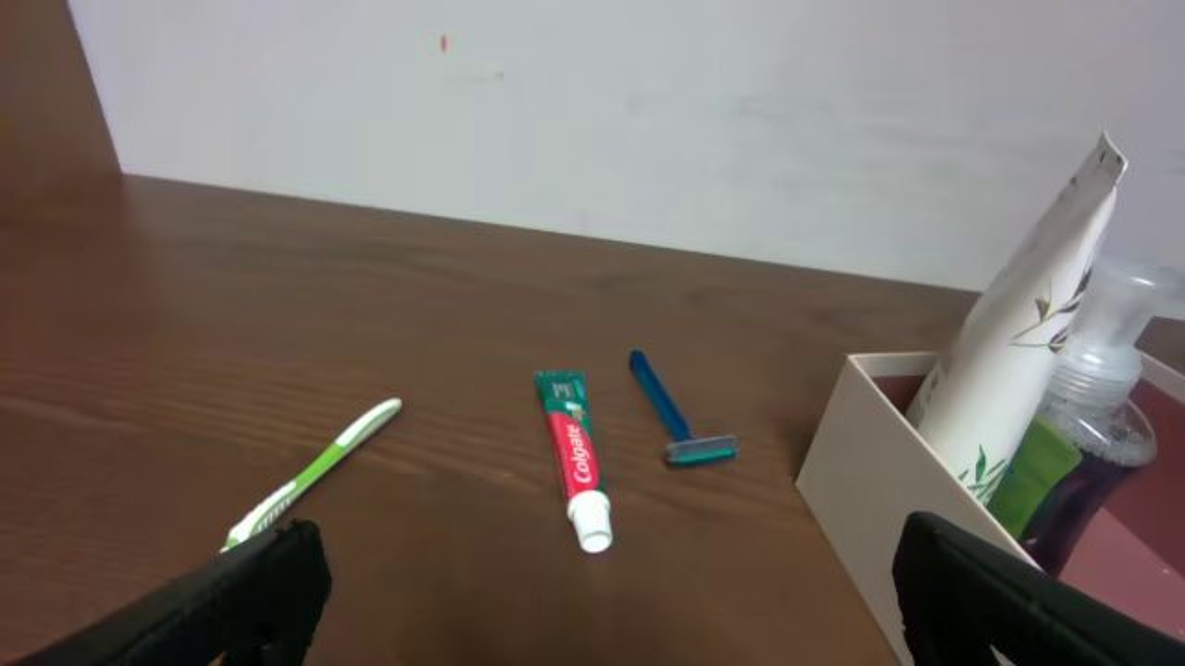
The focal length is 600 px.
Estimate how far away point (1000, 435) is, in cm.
24.2
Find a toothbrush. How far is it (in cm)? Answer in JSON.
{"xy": [286, 498], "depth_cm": 29.3}
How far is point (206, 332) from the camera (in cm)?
41.5
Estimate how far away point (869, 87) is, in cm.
52.5
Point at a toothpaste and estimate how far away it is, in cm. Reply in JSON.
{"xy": [558, 382], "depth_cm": 39.1}
